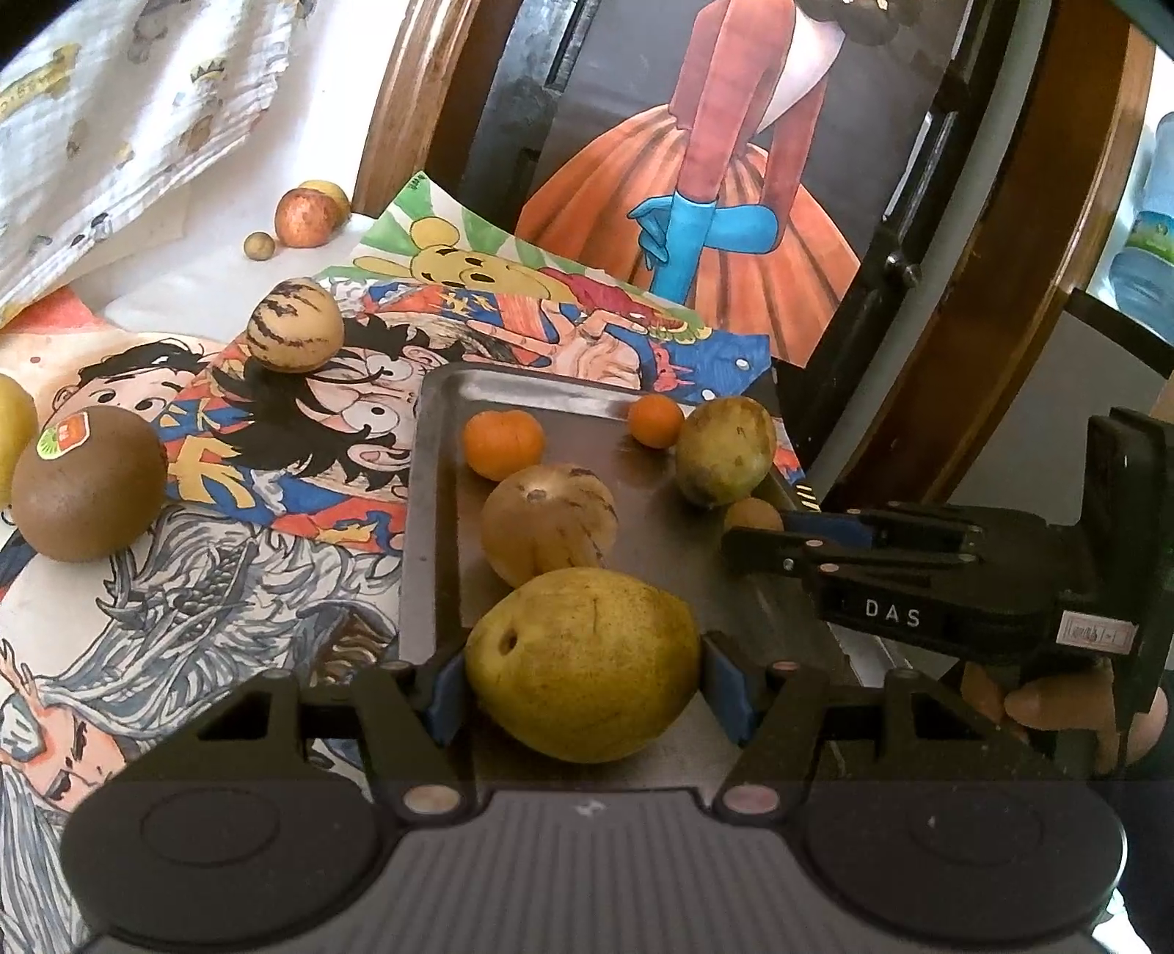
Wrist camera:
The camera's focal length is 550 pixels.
### Rotating the picture 90 degrees counterclockwise, which would sit farther right, the small round fruit at (259, 246) or the yellow-green pear?
Options: the small round fruit | the yellow-green pear
the yellow-green pear

### If the image were mirrored left-to-right, which side would the striped pepino melon be on relative to the small round fruit at (259, 246), left or right?
Options: right | left
left

### If the striped pepino melon is tapped gently on its left side as the camera sees it, so it shifts a bit, are the small round fruit at (259, 246) and the striped pepino melon closer together or further apart afterwards?
Options: further apart | closer together
further apart

### Suppose the lens faces south horizontally: is the apple more to the west or east of the image centre?
Options: east | west
east

### For the longest reach from an image edge to the apple, should the arm enter from the left or right edge?
Options: right | left
right

